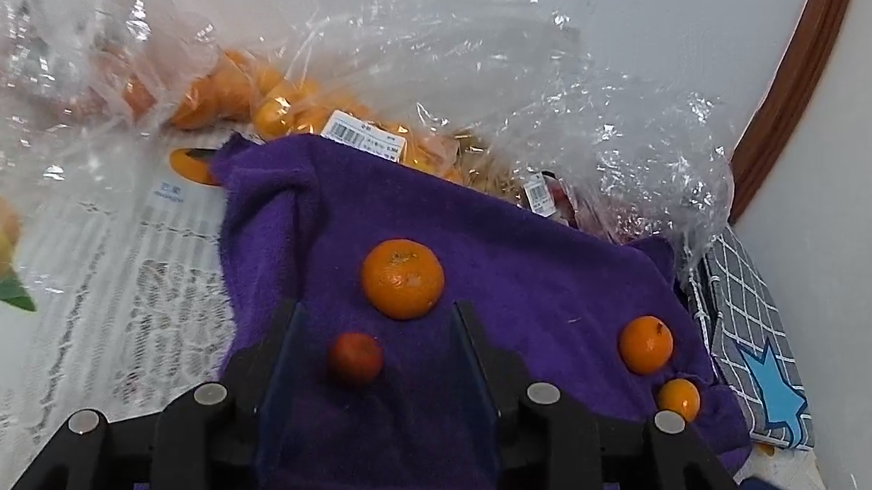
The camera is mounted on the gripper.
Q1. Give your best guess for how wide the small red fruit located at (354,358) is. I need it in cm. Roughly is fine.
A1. 2cm

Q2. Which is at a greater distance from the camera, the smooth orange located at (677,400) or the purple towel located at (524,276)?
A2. the purple towel

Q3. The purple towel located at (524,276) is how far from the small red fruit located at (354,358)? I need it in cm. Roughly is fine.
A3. 17cm

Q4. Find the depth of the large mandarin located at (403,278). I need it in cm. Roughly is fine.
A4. 21cm

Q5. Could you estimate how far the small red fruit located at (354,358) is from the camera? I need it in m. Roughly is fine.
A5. 0.17m

